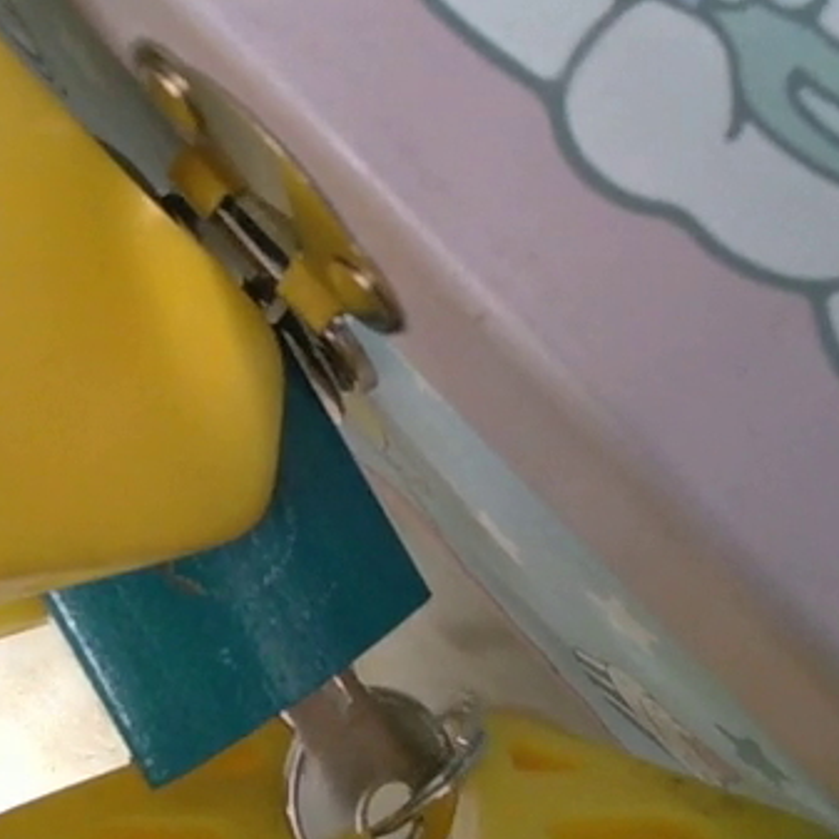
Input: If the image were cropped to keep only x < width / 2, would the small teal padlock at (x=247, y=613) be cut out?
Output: no
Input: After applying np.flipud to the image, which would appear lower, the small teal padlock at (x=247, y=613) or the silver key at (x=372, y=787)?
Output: the small teal padlock
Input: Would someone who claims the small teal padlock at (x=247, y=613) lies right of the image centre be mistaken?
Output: yes
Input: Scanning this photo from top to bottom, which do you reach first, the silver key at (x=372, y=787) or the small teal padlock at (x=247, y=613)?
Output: the small teal padlock
